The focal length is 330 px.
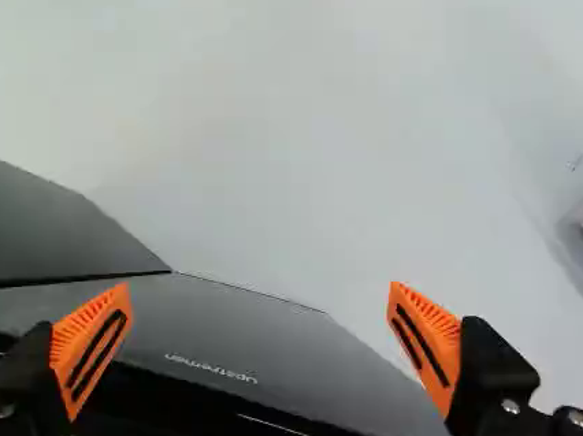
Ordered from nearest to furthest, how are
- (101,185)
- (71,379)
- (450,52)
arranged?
(71,379), (101,185), (450,52)

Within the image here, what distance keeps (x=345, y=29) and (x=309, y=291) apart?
2.866 ft

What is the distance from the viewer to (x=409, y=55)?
1.128 metres

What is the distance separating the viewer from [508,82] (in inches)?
45.30

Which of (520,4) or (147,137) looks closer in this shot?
(147,137)

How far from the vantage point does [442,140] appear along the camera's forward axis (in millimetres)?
1098

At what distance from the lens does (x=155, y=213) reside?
0.972 meters

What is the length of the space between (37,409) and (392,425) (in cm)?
21.5

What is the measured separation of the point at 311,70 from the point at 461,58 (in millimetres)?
506

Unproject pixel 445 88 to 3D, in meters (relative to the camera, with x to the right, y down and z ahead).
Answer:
(0.498, -0.424, 1.125)

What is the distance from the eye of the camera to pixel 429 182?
107.5 cm

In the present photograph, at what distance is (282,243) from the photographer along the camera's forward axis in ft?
3.276

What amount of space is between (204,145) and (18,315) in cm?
85.1

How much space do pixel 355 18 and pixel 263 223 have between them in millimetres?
764

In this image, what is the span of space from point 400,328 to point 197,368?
5.48 inches

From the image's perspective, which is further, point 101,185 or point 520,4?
point 520,4

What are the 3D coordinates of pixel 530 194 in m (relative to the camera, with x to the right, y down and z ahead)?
(0.747, -0.072, 1.105)

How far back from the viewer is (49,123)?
973 millimetres

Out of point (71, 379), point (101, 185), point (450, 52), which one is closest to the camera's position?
point (71, 379)

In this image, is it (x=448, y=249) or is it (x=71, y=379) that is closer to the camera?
(x=71, y=379)

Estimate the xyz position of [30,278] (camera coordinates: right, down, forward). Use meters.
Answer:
(-0.297, 0.069, 0.342)

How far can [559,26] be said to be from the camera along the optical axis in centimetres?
120.1

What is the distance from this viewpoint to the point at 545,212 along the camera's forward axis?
1102 mm
